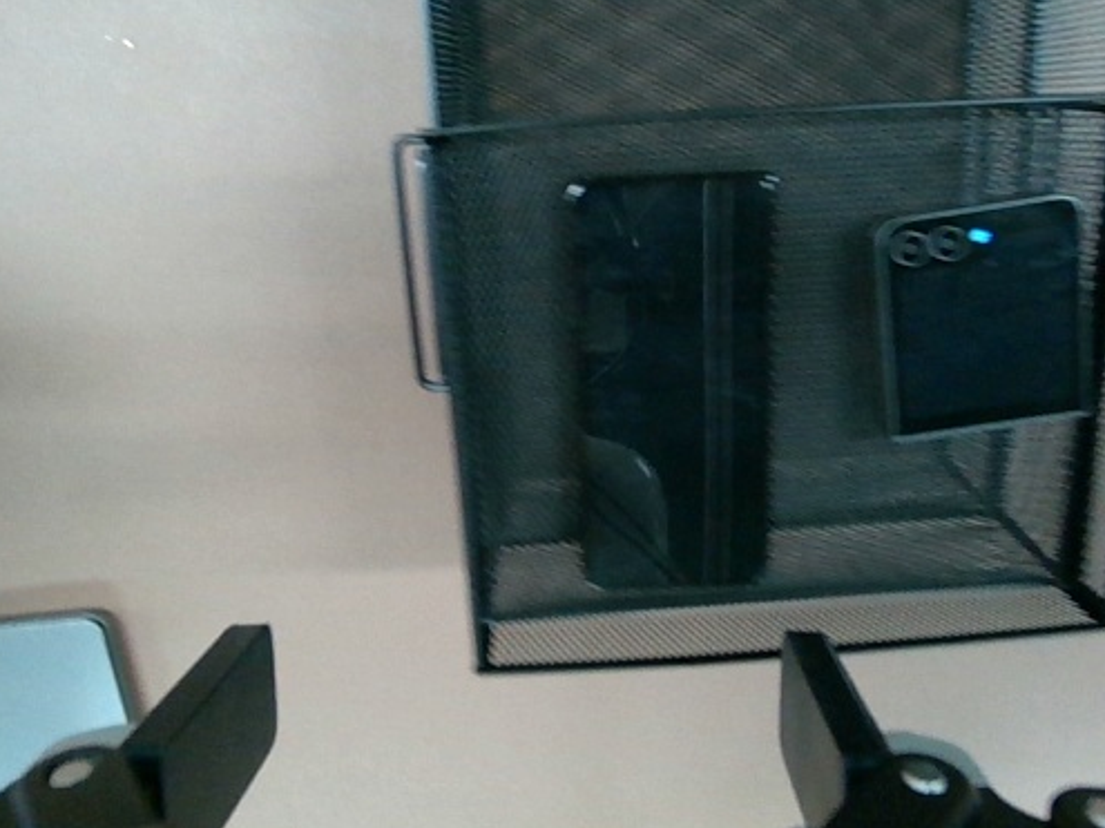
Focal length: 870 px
Measured horizontally, which is nearer the right border of the photo: the long black slab phone at column 677, row 378 or the squarish black phone at column 985, row 315? Answer: The squarish black phone
If the camera pans right, will the squarish black phone at column 985, row 315 drift toward the middle of the frame? Answer: Yes
